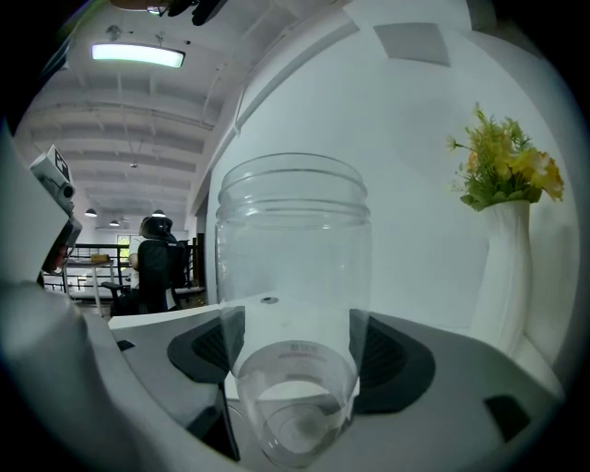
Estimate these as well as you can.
- Is the spot at pixel (254, 147) nearer to the point the photo was taken from than the spot at pixel (182, 221)? Answer yes or no.
= yes
- What's the range from the camera to the spot at pixel (214, 201)? Report lengths in meters. Digits only.
= 1.52
- Give the depth of the spot at pixel (395, 175) relative to the camera. Report lengths in meters. Digits only.
= 0.29
- Between the spot at pixel (212, 199) and the spot at pixel (381, 310), which is at greater depth?
= spot at pixel (212, 199)
